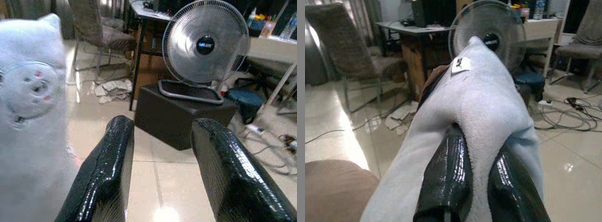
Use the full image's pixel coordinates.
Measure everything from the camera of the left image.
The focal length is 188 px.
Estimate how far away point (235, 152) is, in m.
0.065
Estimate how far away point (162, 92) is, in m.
1.026
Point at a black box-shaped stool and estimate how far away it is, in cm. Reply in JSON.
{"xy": [185, 113], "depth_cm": 96.5}
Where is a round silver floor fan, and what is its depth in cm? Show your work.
Position in the image: (205, 46)
Endpoints: (162, 43), (244, 56)
Apparent size = √((244 - 162)² + (56 - 43)²) = 83 px
True size ≈ 41.9 cm
Distance from the camera = focal length × true size / apparent size = 188 × 41.9 / 83 = 94.9 cm
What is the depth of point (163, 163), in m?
1.005
